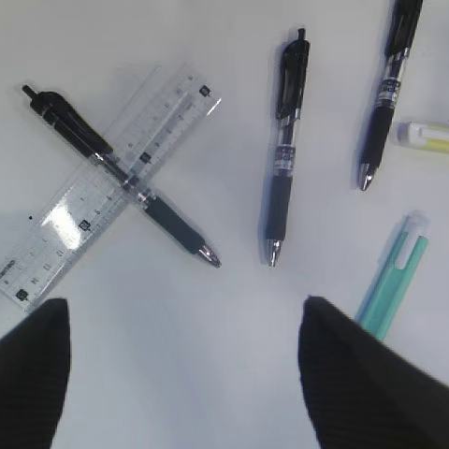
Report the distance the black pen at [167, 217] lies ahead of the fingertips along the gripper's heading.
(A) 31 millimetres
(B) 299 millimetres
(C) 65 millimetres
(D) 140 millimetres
D
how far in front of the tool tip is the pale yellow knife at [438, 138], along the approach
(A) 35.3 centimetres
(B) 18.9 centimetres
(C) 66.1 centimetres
B
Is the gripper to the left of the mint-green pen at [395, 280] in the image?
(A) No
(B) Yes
B
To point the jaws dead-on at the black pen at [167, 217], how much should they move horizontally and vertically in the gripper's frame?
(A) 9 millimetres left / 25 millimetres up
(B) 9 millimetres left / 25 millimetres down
B
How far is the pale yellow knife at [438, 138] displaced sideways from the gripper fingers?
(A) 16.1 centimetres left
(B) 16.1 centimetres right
B
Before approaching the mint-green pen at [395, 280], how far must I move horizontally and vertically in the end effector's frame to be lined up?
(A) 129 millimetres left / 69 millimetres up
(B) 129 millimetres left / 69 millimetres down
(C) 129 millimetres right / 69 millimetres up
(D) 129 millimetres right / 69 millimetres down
D
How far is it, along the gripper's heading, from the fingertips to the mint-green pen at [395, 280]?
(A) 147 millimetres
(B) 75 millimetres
A
